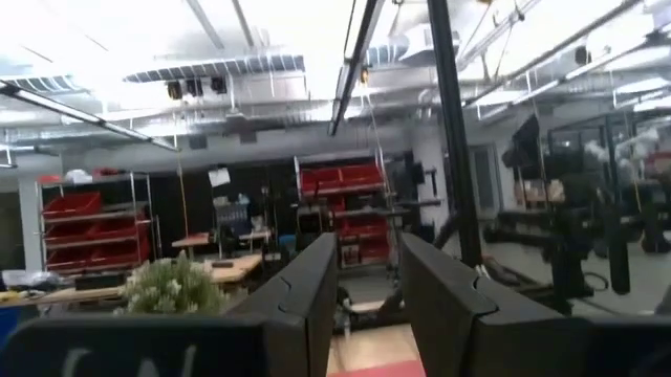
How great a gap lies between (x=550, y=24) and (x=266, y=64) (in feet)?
9.84

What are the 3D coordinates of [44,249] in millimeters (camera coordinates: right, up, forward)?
(-3713, -732, 4242)

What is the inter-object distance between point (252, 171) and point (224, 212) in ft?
2.39

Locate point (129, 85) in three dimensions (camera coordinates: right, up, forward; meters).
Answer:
(-2.486, 1.270, 4.002)

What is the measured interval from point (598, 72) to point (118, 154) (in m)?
6.46

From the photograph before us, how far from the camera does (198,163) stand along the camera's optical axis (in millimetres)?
4899

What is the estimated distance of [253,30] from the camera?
332.2 cm

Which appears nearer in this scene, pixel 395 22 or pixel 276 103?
pixel 395 22

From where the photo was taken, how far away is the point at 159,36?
3.34m

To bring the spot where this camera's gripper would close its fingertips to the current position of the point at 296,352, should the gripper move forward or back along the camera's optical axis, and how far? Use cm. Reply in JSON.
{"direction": "back", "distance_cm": 5.8}

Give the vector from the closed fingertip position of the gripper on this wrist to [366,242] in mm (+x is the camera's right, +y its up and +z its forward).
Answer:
(387, -697, 4709)

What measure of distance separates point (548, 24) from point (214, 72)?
3563mm

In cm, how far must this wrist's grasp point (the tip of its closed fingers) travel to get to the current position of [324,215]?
55.9

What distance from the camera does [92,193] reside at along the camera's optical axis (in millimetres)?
4541

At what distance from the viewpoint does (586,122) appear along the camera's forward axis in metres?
4.24

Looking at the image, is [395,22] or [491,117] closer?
[395,22]

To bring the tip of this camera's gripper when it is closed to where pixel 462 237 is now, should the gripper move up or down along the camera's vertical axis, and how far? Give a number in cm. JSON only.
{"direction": "down", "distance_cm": 8.9}

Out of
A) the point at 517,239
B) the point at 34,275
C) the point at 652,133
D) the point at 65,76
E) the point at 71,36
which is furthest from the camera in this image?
the point at 652,133

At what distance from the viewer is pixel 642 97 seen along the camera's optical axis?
4.13 m

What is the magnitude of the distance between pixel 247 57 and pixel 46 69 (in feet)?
7.04

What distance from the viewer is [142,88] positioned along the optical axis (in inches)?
166.72

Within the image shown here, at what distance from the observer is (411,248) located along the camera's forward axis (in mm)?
94

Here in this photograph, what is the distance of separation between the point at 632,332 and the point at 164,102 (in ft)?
17.06

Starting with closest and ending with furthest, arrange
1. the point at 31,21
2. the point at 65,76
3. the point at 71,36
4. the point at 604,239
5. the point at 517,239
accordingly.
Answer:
1. the point at 604,239
2. the point at 517,239
3. the point at 31,21
4. the point at 71,36
5. the point at 65,76

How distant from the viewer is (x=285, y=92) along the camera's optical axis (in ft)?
15.01

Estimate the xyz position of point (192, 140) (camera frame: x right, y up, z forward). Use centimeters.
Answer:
(-213.4, 74.7, 494.5)

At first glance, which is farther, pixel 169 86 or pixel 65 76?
pixel 169 86
